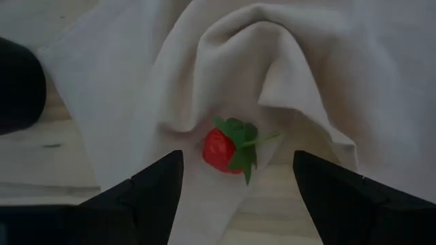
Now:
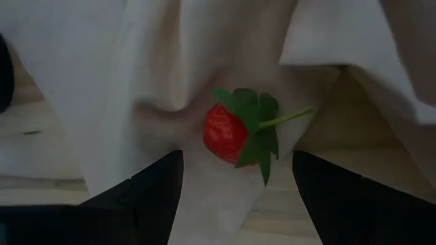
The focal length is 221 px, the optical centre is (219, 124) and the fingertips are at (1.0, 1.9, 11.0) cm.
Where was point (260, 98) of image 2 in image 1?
[245, 125]
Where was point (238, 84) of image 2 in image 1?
[229, 115]
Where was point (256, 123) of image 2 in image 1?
[242, 142]
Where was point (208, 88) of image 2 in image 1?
[209, 117]
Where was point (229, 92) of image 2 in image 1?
[224, 120]
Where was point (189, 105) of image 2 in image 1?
[195, 128]
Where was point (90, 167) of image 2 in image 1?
[105, 175]
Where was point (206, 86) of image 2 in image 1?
[207, 115]
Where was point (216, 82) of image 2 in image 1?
[215, 113]
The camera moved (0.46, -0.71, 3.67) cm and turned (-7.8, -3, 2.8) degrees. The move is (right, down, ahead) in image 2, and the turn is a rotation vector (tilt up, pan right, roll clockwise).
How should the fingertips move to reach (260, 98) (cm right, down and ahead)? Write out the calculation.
Same point in image 1: (245, 125)
Lens distortion: small
Without the rotation = (245, 125) rotated by (7.8, 3, -2.8) degrees = (256, 93)
Parallax in y = 93 - 98 = -5 px, too small to triangulate
Depth ≈ 9.1 cm
Right of the camera = (x - centre x) * depth / focal length = (260 - 219) * 9.1 / 221 = 1.7 cm
Down from the camera = (y - centre y) * depth / focal length = (98 - 124) * 9.1 / 221 = -1.1 cm
Offset = (right, down, depth) - fingertips = (1.7, -1.1, 9.1) - (1.0, 1.9, 11.0) = (0.7, -3.0, -1.9) cm
Between the fingers? no
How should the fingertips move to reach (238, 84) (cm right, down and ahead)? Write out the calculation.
Same point in image 1: (229, 115)
Lens distortion: small
Without the rotation = (229, 115) rotated by (7.8, 3, -2.8) degrees = (240, 84)
Parallax in x = 240 - 238 = 2 px, too small to triangulate
Depth ≈ 9.2 cm
Right of the camera = (x - centre x) * depth / focal length = (238 - 219) * 9.2 / 221 = 0.8 cm
Down from the camera = (y - centre y) * depth / focal length = (84 - 124) * 9.2 / 221 = -1.7 cm
Offset = (right, down, depth) - fingertips = (0.8, -1.7, 9.2) - (1.0, 1.9, 11.0) = (-0.2, -3.6, -1.8) cm
Between the fingers? no
